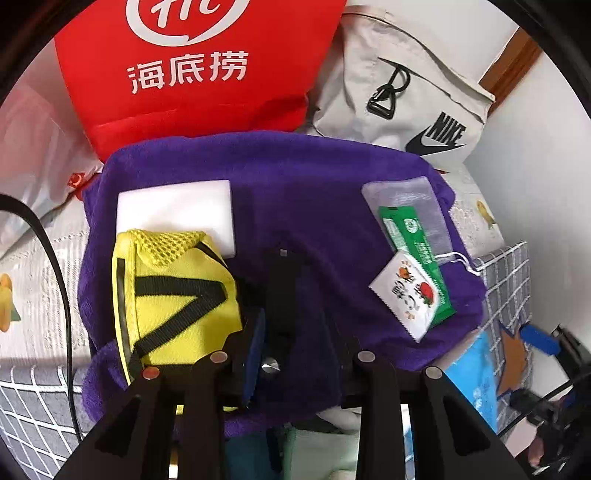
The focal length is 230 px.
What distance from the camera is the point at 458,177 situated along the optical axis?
1.077 feet

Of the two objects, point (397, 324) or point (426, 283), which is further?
point (426, 283)

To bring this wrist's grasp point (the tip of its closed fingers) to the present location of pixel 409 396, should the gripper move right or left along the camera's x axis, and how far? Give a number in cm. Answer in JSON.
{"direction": "right", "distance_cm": 4.3}

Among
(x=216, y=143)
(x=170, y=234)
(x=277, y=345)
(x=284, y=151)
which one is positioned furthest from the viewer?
(x=284, y=151)

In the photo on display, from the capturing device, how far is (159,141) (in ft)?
0.483

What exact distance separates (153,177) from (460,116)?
37.0 cm

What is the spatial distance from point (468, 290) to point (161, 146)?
0.316 metres

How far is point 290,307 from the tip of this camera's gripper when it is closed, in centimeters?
2.3

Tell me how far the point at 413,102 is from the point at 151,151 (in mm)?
260

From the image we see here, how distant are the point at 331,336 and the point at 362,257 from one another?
110mm

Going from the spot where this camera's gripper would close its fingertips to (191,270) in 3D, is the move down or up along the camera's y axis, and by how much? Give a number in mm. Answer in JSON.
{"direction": "up", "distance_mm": 28}

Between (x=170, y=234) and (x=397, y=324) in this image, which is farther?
(x=397, y=324)

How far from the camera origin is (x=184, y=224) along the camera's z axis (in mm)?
127

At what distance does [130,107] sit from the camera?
0.404 feet

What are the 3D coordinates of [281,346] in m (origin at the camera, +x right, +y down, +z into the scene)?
(-0.007, 0.059, 0.141)

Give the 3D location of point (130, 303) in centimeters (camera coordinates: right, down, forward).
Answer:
(-8.4, 2.4, 9.5)

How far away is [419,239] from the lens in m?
0.210

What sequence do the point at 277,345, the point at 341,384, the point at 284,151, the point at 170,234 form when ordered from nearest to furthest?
the point at 341,384 < the point at 170,234 < the point at 277,345 < the point at 284,151

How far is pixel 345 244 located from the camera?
0.625 feet

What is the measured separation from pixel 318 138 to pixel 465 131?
0.243m

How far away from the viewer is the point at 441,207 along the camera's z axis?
0.211 metres

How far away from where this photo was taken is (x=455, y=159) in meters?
0.278

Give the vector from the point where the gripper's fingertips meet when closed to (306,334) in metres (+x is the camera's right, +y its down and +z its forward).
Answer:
(0.011, 0.019, 0.022)

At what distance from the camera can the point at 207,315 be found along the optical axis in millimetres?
111

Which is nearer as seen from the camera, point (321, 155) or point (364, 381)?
point (364, 381)

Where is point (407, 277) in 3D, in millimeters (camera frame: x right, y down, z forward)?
(99, 18, 176)

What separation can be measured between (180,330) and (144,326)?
0.066 feet
